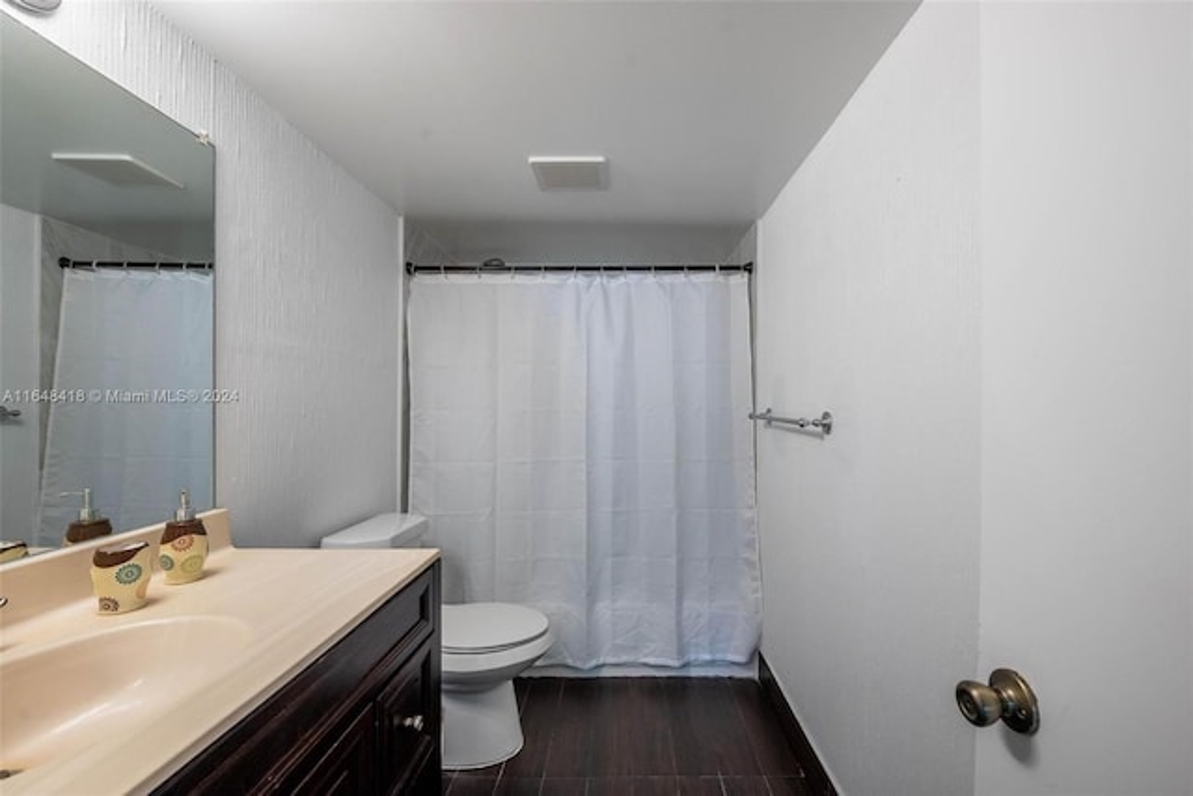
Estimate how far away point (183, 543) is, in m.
1.040
